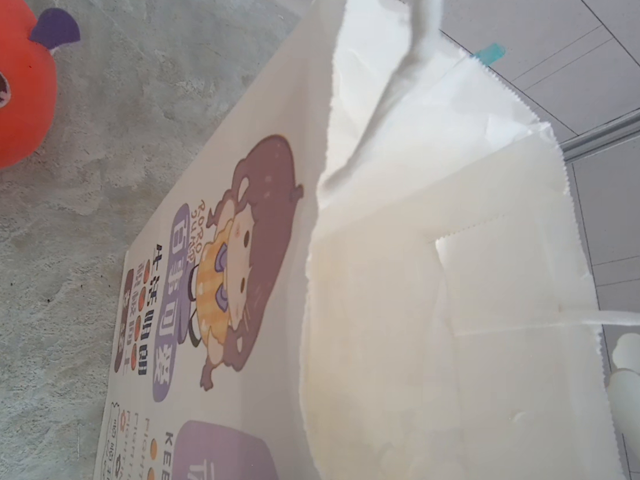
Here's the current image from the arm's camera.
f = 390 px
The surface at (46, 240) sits 0.271 meters from the camera.
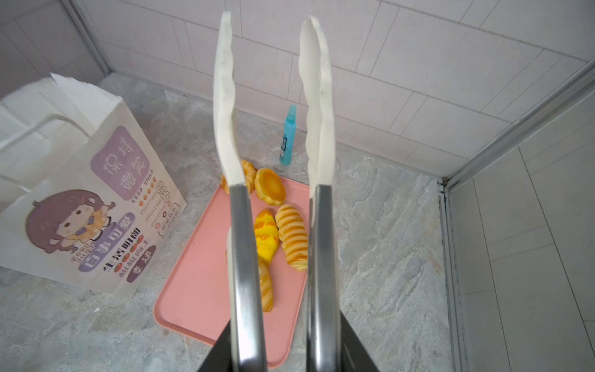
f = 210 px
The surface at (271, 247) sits 0.453 meters from the camera.
